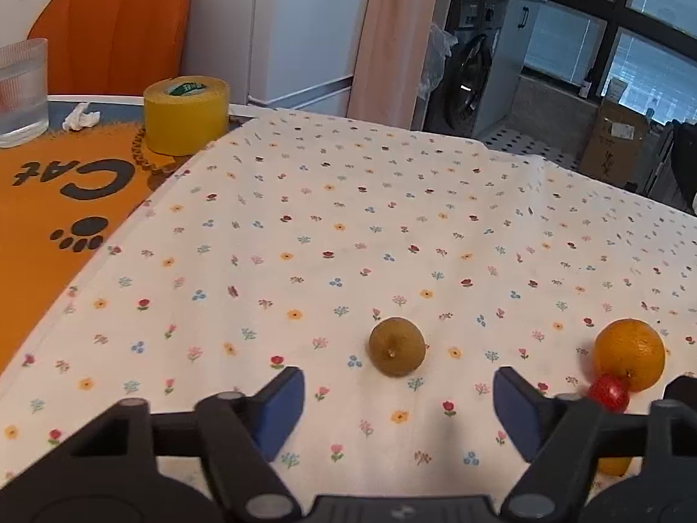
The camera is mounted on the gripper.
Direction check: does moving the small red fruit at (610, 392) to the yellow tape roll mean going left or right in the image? Left.
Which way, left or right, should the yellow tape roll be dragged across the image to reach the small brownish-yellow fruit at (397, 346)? Right.
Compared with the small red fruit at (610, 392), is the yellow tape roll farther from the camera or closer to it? Farther.
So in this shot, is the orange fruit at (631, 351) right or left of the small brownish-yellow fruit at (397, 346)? Right.
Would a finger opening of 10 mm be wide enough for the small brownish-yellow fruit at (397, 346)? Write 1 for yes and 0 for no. 0
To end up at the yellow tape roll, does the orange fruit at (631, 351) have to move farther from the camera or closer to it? Farther.
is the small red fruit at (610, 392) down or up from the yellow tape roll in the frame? Down.
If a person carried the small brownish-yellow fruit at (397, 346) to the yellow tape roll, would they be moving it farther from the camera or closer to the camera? Farther.
